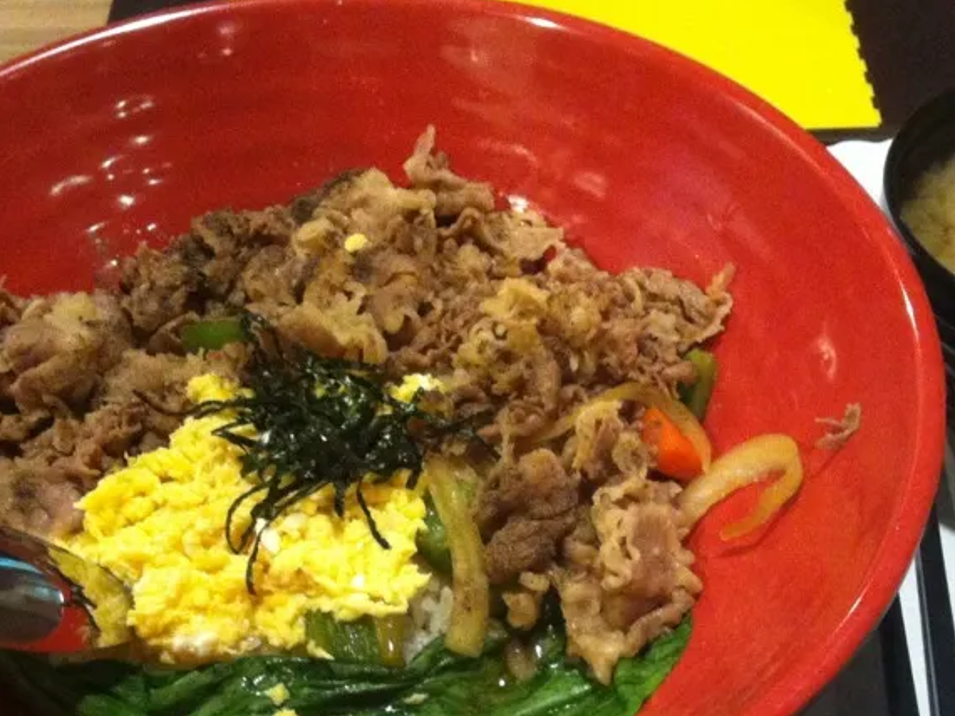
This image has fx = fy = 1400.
Q: What's the 3D distance the onion slice at column 461, row 552 to the scrambled egg at column 211, row 574?
a: 45 millimeters b: 74 millimeters c: 200 millimeters d: 121 millimeters
A: a
